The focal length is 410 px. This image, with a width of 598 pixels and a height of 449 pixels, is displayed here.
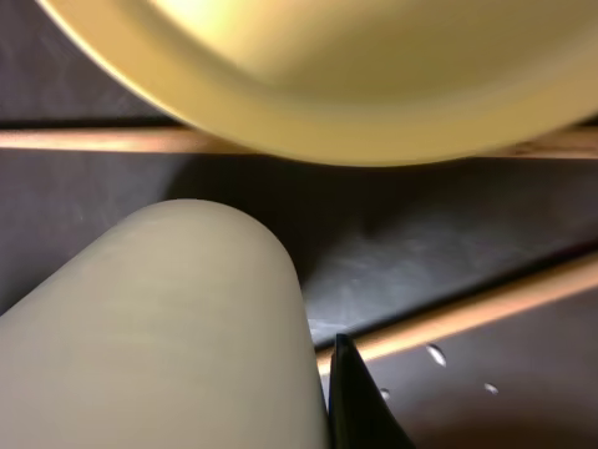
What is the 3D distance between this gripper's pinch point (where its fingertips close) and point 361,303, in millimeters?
35

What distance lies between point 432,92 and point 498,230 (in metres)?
0.041

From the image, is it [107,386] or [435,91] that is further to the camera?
[435,91]

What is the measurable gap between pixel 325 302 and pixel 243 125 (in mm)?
60

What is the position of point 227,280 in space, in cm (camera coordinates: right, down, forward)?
(-1.5, 1.1, 8.4)

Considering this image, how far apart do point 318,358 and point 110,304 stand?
8.0 centimetres

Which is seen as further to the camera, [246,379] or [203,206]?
[203,206]

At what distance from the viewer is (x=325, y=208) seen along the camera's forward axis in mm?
116

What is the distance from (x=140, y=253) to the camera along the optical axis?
0.086m

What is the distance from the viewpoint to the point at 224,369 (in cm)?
6.6

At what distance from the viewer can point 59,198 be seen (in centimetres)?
13.6

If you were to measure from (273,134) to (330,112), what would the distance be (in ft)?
0.051

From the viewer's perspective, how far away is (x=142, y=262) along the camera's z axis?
0.083m

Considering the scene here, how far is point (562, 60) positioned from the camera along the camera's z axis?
0.086 metres

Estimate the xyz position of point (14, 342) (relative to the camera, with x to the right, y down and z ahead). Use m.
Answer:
(-0.044, 0.018, 0.063)

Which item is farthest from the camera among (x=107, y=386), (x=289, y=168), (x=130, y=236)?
(x=289, y=168)

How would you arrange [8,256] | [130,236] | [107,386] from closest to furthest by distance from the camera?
[107,386] → [130,236] → [8,256]

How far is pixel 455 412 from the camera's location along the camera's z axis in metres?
0.130

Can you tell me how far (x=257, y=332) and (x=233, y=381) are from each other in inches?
0.50

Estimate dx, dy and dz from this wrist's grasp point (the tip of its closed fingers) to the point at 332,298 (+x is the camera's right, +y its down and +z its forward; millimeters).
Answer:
(7, -11, 31)

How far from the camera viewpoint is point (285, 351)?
78 millimetres

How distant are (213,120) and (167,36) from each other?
27 millimetres

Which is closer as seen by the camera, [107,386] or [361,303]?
[107,386]

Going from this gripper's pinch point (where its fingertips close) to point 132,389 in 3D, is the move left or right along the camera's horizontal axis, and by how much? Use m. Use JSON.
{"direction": "left", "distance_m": 0.026}

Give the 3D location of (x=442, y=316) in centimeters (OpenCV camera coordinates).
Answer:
(4.3, 2.7, 11.8)

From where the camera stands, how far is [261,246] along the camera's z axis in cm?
10.4

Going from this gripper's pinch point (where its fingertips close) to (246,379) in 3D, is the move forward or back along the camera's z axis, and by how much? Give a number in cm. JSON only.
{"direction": "back", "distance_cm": 2.9}
